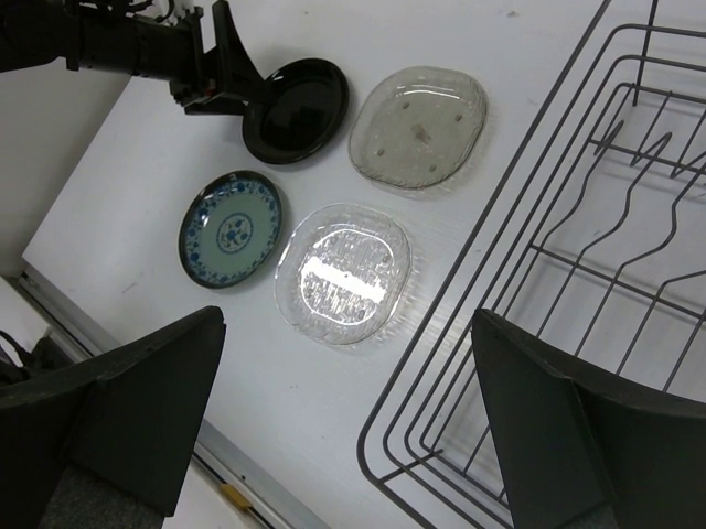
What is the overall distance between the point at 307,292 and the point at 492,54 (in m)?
0.326

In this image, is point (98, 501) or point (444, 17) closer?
point (98, 501)

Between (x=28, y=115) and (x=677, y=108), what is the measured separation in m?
0.831

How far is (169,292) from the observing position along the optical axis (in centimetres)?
54.3

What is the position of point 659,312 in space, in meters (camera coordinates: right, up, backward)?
(0.233, -0.040, -0.337)

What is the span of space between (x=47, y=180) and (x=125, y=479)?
0.787 m

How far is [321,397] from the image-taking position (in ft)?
1.390

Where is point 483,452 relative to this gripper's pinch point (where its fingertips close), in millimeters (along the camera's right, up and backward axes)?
(106, -139, -206)

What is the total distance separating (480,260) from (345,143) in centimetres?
21.4

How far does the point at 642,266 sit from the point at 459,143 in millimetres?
205

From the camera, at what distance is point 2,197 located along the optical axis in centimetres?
65.8

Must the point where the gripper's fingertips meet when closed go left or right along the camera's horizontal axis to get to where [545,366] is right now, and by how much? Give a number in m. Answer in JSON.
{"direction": "right", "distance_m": 0.045}

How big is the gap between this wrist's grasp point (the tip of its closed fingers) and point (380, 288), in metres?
0.285

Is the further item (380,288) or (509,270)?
(380,288)

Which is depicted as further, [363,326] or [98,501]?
[363,326]

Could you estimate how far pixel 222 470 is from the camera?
1.453 ft

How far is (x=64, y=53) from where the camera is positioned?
36.8cm

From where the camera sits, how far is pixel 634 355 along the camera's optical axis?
0.335 m

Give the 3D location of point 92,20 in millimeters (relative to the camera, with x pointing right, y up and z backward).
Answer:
(-238, 212, -376)

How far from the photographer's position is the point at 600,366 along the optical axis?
341mm

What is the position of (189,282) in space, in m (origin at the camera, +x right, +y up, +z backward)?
(-0.214, -0.026, -0.533)

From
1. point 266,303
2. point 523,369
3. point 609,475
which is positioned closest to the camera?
point 609,475

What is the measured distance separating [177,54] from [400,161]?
255mm

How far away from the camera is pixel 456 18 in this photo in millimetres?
500

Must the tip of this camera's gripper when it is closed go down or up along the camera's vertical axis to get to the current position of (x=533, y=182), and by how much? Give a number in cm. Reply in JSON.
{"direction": "up", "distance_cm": 9.4}

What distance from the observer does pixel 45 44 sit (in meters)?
0.354

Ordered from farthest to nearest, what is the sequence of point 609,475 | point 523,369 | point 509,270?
1. point 509,270
2. point 523,369
3. point 609,475
